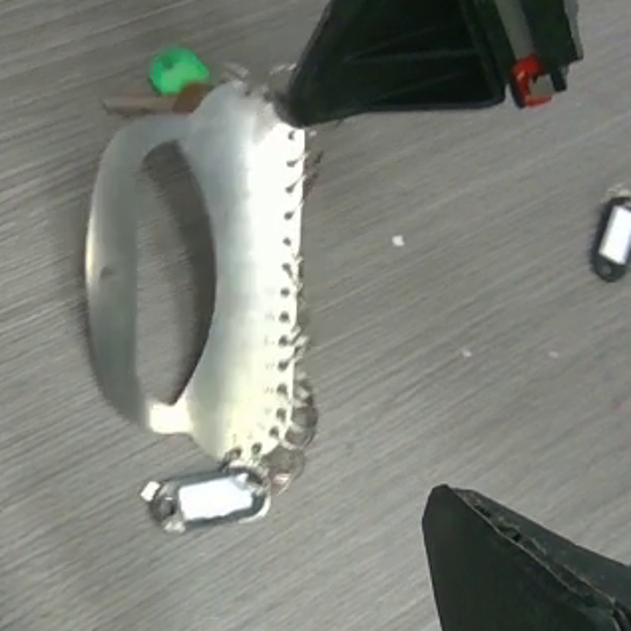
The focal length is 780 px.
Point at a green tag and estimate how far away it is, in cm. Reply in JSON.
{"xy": [178, 68], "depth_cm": 34.1}
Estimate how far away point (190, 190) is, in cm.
34.2
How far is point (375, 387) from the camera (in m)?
0.35
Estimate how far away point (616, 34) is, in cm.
43.0
